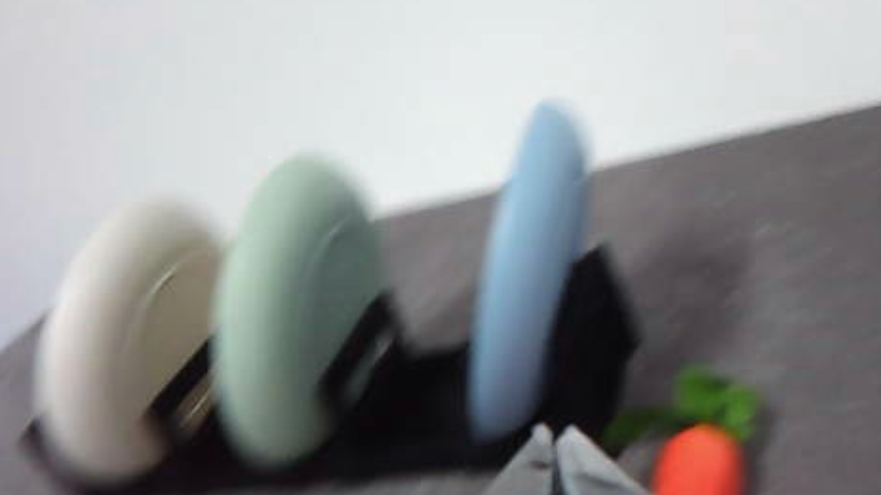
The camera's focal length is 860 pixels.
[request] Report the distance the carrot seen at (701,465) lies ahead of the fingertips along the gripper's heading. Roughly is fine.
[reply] The carrot seen at (701,465) is 23cm ahead.
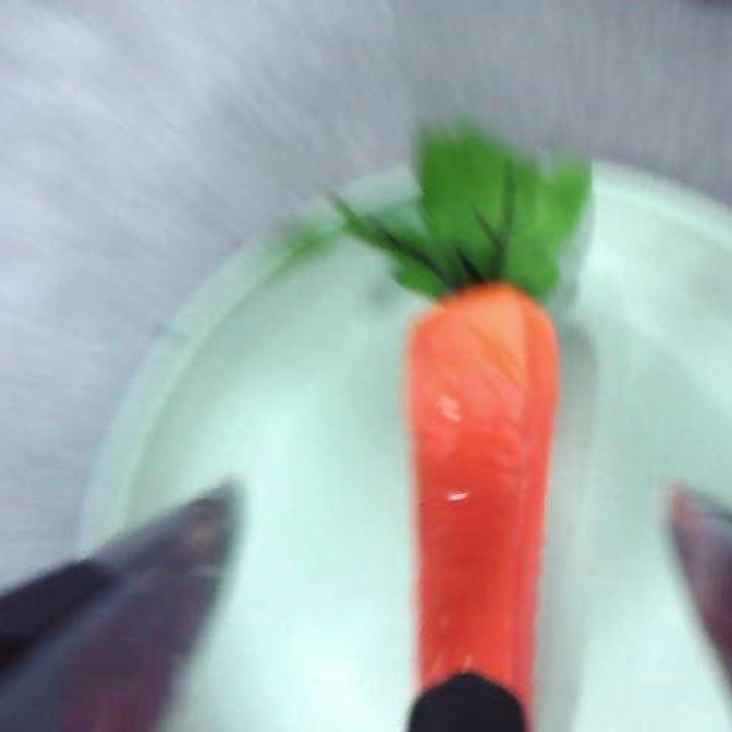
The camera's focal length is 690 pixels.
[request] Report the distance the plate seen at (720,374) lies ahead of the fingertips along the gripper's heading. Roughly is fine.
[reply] The plate seen at (720,374) is 5cm ahead.
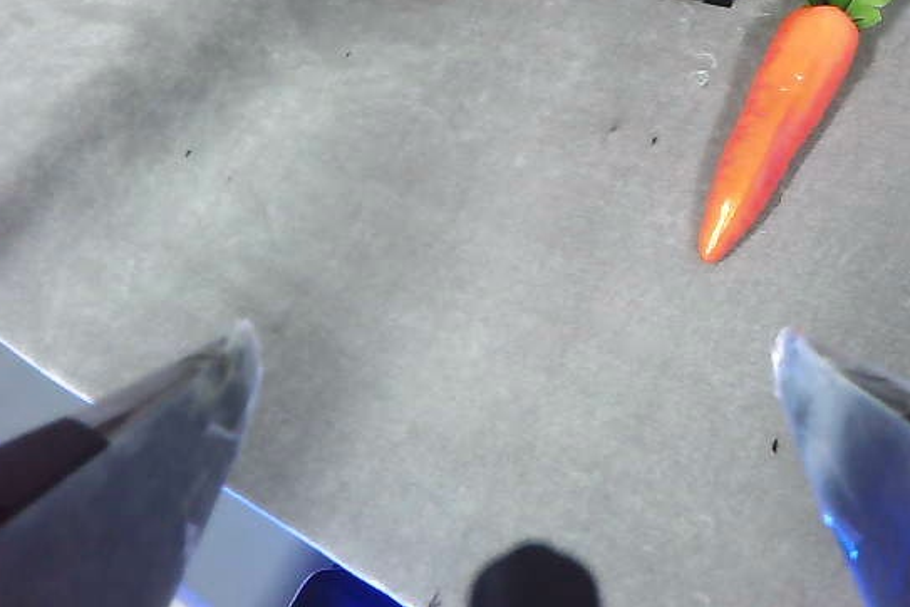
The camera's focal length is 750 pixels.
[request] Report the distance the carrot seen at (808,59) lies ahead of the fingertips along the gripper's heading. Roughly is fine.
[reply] The carrot seen at (808,59) is 25cm ahead.
